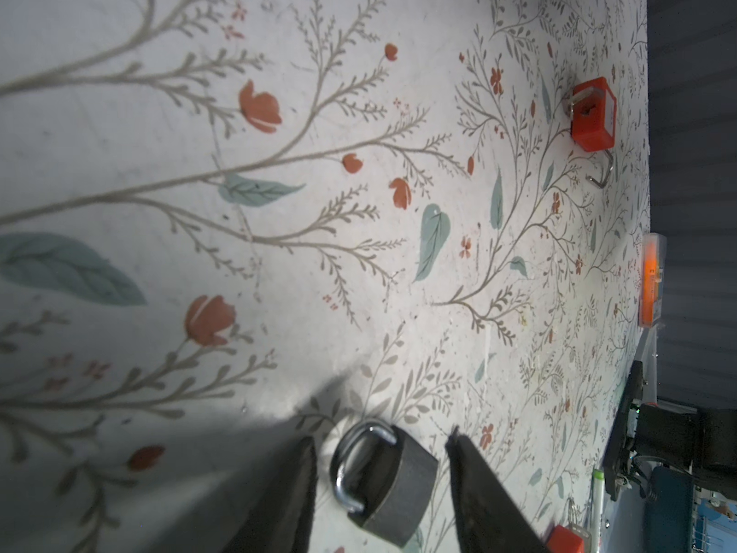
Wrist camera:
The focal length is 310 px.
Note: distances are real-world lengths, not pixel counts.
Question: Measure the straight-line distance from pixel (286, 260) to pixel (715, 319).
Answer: Approximately 32.0 in.

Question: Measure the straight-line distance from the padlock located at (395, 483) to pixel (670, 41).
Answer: Approximately 27.2 in.

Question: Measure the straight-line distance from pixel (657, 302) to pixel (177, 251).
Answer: Approximately 26.4 in.

